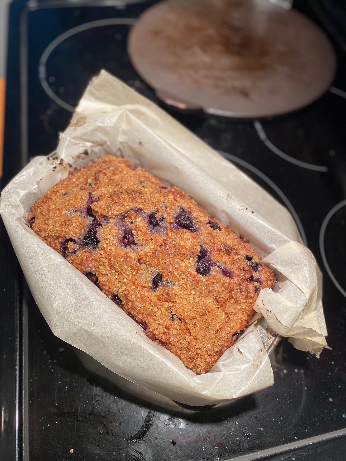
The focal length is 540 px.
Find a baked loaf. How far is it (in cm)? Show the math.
Pixel: (155, 256)
Edges: (59, 182), (245, 326)
Size in pixels = sqrt((245 - 59)^2 + (326 - 182)^2) = 235 px
Real size ≈ 20.0 cm
Depth = focal length * real size / size in pixels = 540 * 20.0 / 235 = 46.0 cm
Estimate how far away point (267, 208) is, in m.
0.513
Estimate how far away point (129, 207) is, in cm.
46.2
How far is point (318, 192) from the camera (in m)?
0.604
